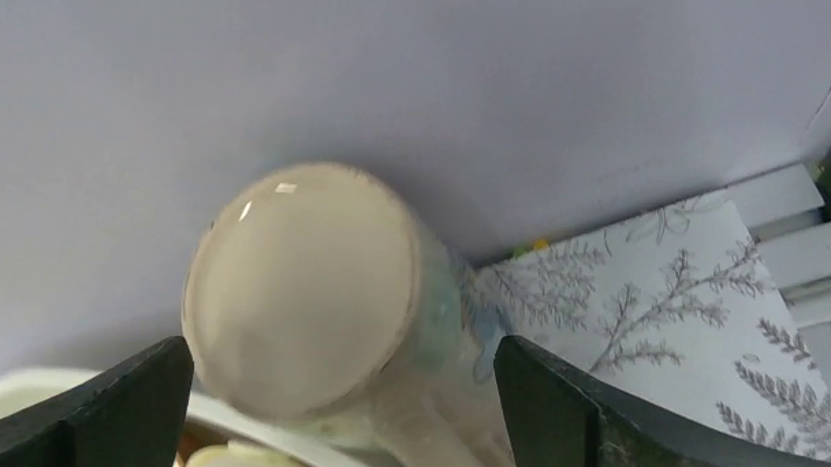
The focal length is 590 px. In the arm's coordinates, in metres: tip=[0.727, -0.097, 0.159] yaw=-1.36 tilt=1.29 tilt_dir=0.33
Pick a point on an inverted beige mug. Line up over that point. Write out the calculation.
Inverted beige mug: pixel (302, 291)
Going straight down, the gripper lands at: (342, 349)
Error right in the image ≈ -0.010 m
Error up in the image ≈ 0.015 m
Image right, in the arm's axes = (cos(yaw), sin(yaw)) = (cos(-1.36), sin(-1.36)) = (0.209, -0.978)
Image up, in the arm's axes = (-sin(yaw), cos(yaw)) = (0.978, 0.209)
Move = error right · image right + error up · image up = -0.010 · (0.209, -0.978) + 0.015 · (0.978, 0.209) = (0.013, 0.013) m
Target = tip + move = (0.727, -0.097) + (0.013, 0.013) = (0.740, -0.084) m
Distance to move = √(0.013² + 0.013²) = 0.018 m
Lined up to begin with (within 0.02 m)? 0.018 < 0.02, so yes
